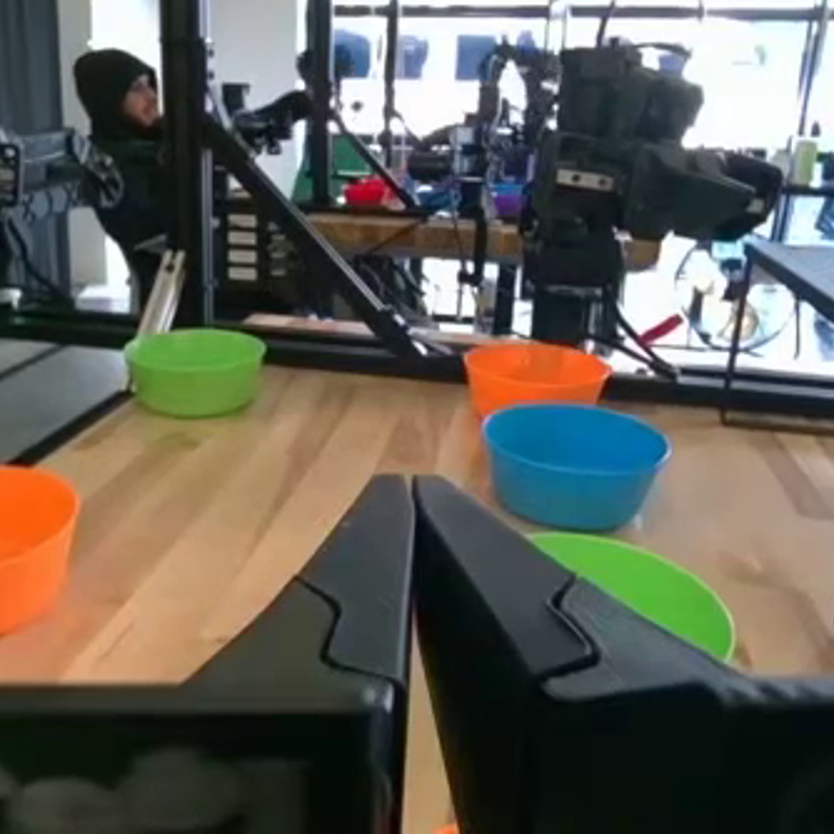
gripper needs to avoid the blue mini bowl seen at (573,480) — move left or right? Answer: Left
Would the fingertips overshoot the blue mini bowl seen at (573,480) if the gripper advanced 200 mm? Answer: No
